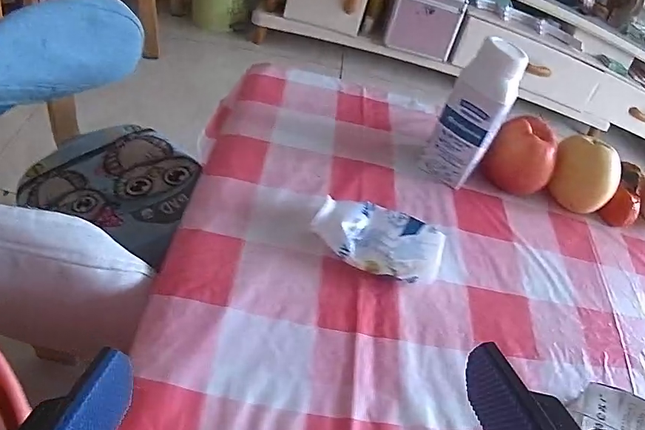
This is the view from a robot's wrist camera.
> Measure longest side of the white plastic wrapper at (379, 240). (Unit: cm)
About 8.9 cm.
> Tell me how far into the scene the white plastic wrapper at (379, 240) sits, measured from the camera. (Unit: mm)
307 mm, roughly.
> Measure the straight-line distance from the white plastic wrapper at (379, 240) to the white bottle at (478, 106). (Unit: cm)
My estimate is 13.9 cm.
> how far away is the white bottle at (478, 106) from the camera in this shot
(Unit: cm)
It's about 33.4 cm away.
